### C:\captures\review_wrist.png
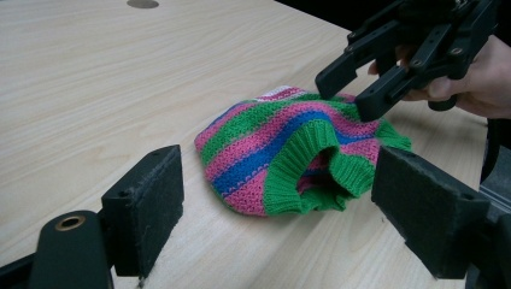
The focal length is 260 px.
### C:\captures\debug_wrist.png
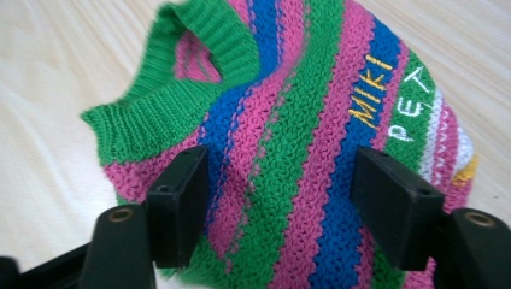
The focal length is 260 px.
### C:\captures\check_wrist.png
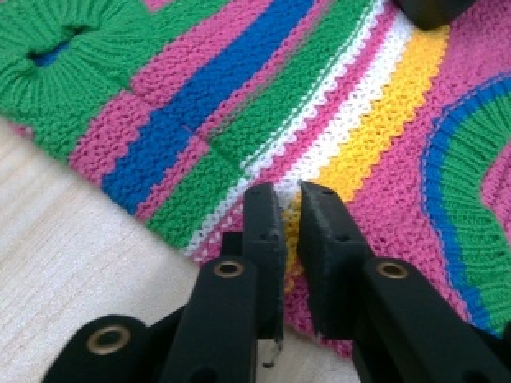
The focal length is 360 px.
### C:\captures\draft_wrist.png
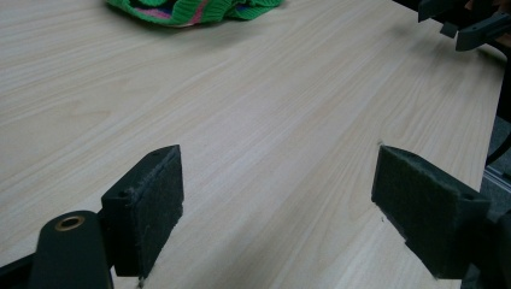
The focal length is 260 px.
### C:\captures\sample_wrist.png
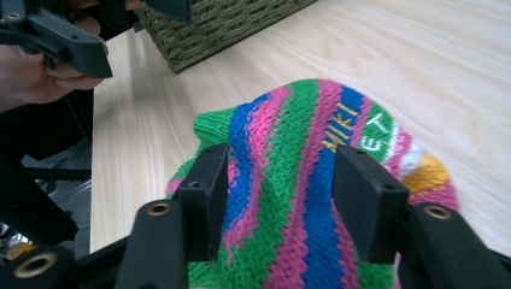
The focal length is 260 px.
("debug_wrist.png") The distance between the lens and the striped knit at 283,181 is 0.09 m.
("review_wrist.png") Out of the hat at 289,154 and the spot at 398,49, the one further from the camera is the spot at 398,49.
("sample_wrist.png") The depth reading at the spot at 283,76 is 0.24 m.
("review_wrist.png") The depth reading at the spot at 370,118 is 0.18 m.
